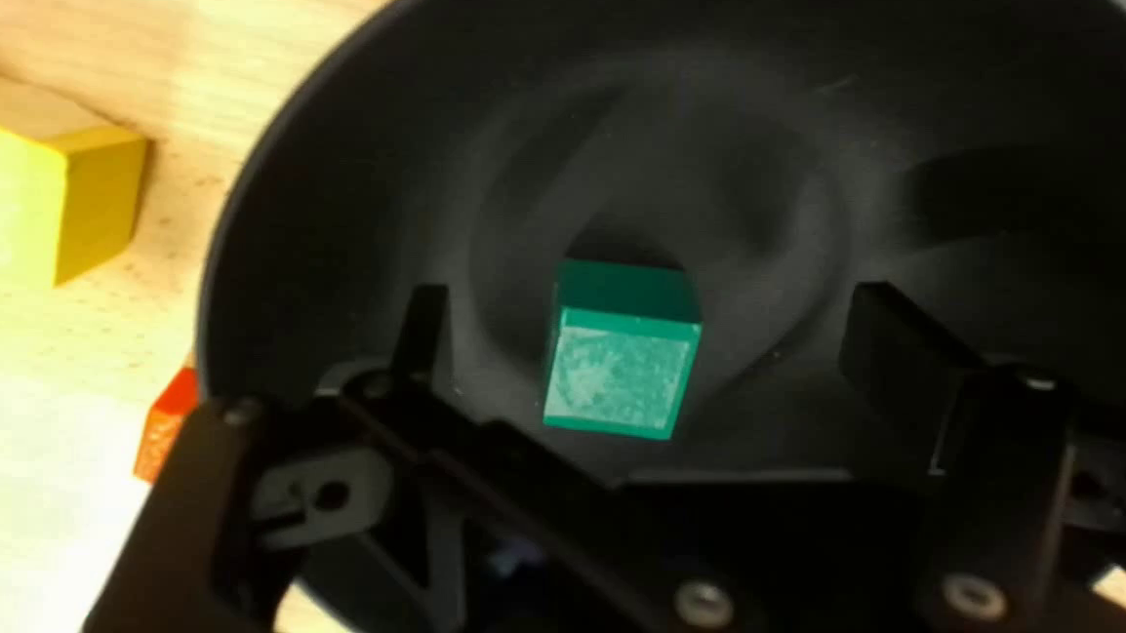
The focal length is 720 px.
Counting pixel columns from the left edge, does the yellow block at pixel (21, 166) sit in a higher-numbered column than the green block at pixel (624, 341)?
[1] no
[2] yes
1
If the green block at pixel (624, 341) were pushed straight toward the yellow block at pixel (21, 166), which way would it move from the camera's view, left or right?
[1] right
[2] left
2
